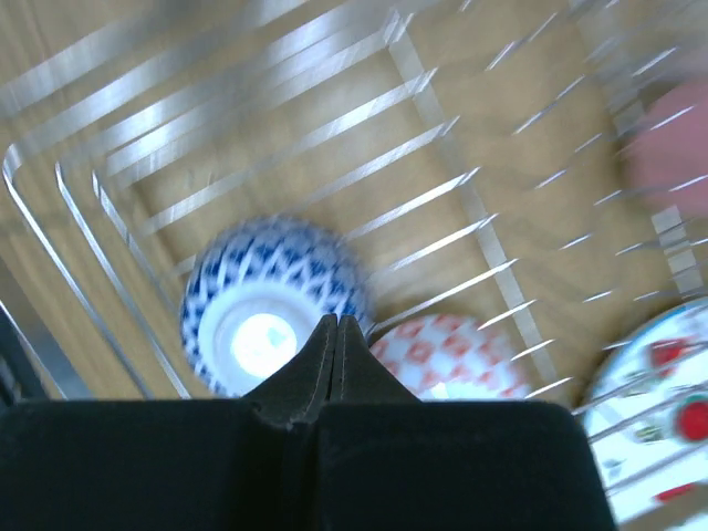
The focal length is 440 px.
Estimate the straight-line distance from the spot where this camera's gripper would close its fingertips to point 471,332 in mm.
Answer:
136

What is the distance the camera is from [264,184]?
28.2 centimetres

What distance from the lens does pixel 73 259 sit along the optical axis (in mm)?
284

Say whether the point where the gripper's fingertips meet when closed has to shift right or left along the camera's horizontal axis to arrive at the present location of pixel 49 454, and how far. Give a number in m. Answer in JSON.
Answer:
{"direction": "left", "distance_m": 0.017}

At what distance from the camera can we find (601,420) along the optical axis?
1.028ft

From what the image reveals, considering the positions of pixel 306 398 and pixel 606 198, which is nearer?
pixel 306 398

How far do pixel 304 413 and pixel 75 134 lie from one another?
28.3 cm

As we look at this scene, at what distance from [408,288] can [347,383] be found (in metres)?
0.215

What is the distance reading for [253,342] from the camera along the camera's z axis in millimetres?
222

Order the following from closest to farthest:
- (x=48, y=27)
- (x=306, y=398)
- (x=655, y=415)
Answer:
(x=306, y=398)
(x=48, y=27)
(x=655, y=415)

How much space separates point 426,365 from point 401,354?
17 mm

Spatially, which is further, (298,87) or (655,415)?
(655,415)

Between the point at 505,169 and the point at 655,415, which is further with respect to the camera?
the point at 655,415

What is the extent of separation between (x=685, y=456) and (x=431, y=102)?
323 millimetres

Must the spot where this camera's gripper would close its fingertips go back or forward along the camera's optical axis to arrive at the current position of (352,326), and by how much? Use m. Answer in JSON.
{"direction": "back", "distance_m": 0.019}

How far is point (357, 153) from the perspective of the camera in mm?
282

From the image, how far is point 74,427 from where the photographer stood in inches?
1.33

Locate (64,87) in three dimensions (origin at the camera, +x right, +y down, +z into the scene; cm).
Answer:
(-18.1, -11.2, 26.6)

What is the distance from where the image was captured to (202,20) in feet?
0.865

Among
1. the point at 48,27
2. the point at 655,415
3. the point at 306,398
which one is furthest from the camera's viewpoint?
the point at 655,415

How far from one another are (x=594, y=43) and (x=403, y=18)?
125mm

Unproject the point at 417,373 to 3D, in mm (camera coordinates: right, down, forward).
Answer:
(33, 58, 238)

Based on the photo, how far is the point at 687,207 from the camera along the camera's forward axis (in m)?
0.241

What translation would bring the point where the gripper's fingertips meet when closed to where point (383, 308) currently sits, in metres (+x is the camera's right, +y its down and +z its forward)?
(0.024, 0.008, 0.151)

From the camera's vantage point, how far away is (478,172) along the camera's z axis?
0.945ft

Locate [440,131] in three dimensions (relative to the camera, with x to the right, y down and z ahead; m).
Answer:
(0.055, -0.089, 0.282)

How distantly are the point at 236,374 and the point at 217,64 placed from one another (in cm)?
18.8
